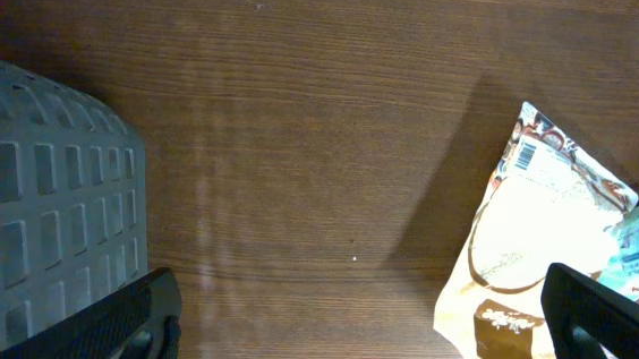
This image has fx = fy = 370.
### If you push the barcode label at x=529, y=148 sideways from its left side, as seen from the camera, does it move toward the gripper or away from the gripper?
away from the gripper

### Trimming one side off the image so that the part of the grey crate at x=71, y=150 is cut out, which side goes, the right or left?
left

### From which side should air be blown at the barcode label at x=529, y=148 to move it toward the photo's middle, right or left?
right

